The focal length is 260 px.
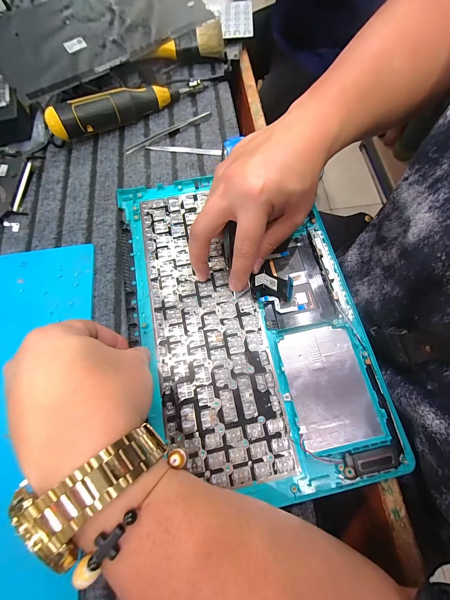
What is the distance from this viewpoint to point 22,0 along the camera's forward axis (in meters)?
0.583

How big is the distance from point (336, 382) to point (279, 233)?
0.502ft

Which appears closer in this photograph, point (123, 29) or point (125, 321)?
point (125, 321)

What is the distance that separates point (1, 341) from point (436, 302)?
1.348 ft

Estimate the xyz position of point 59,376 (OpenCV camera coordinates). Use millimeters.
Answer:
(-90, 44, 146)

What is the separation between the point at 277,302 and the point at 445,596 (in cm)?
23.1

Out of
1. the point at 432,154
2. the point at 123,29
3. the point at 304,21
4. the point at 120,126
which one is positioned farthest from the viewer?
the point at 304,21

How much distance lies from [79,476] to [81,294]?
216mm

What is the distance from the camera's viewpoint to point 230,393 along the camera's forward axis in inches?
9.26

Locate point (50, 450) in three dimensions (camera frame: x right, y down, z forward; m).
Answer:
(-0.082, 0.072, 0.122)

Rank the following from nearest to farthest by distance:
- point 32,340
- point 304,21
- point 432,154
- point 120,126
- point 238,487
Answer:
point 32,340 → point 238,487 → point 432,154 → point 120,126 → point 304,21

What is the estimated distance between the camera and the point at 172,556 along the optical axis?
0.104m

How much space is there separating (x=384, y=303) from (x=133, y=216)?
299mm

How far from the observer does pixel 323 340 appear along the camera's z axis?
25.4cm

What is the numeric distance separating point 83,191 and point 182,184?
12.8 centimetres

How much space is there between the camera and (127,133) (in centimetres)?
39.4

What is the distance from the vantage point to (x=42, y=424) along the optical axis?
5.13 inches

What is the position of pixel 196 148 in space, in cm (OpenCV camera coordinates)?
(-3.6, -20.1, 37.6)

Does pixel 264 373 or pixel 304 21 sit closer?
pixel 264 373

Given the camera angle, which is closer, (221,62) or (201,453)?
(201,453)

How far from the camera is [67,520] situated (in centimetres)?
10.8

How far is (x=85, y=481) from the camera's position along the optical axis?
0.369 feet

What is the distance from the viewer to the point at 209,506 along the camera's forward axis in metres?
0.125
